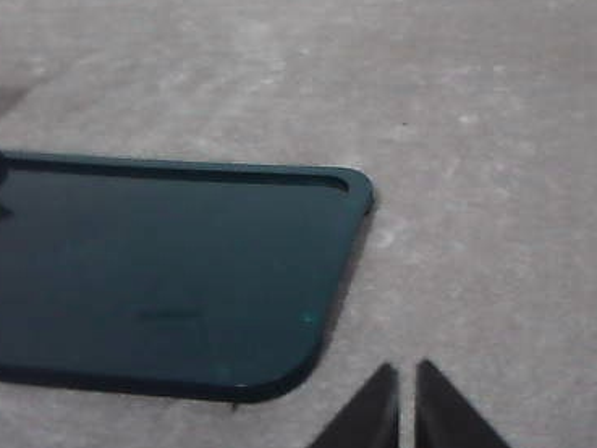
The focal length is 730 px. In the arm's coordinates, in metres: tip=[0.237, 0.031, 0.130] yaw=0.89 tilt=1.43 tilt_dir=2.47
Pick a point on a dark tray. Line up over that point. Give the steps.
Dark tray: at (117, 280)
Going straight down, the gripper lands: below the image
Gap right in the image ≈ -0.140 m
Gap up in the image ≈ 0.183 m
Image right, in the arm's axes = (cos(yaw), sin(yaw)) = (cos(0.89), sin(0.89)) = (0.629, 0.777)
Image up, in the arm's axes = (-sin(yaw), cos(yaw)) = (-0.777, 0.629)
Move = gap right * image right + gap up * image up = -0.140 * (0.629, 0.777) + 0.183 * (-0.777, 0.629) = (-0.230, 0.006) m
Target = tip + move = (0.237, 0.031) + (-0.230, 0.006) = (0.007, 0.037) m
Length of the move = sqrt((-0.230)^2 + 0.006^2) = 0.230 m
Lined up before moving (within 0.02 m)? 0.230 >= 0.02, so no
